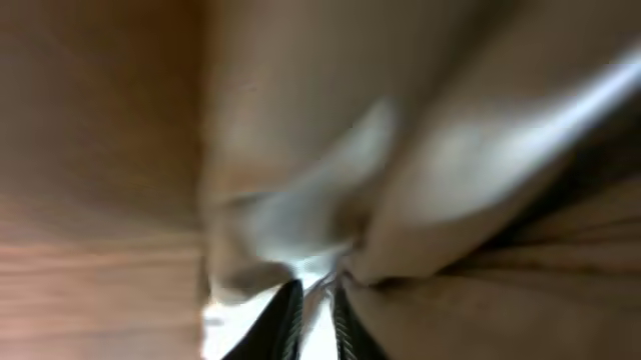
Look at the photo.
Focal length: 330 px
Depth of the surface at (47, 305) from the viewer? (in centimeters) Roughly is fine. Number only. 11
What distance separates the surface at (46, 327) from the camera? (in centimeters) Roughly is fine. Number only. 13
